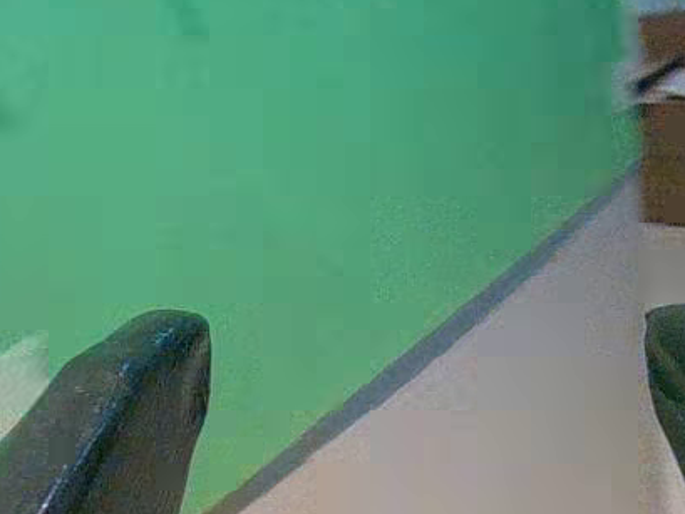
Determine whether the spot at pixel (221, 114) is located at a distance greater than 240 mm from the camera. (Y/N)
Y
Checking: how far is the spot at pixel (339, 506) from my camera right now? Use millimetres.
431
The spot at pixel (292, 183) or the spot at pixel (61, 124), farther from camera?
spot at pixel (292, 183)
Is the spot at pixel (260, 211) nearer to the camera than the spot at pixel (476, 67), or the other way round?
spot at pixel (260, 211)
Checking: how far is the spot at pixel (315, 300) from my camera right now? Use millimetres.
386
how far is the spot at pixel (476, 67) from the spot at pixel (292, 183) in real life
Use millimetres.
162
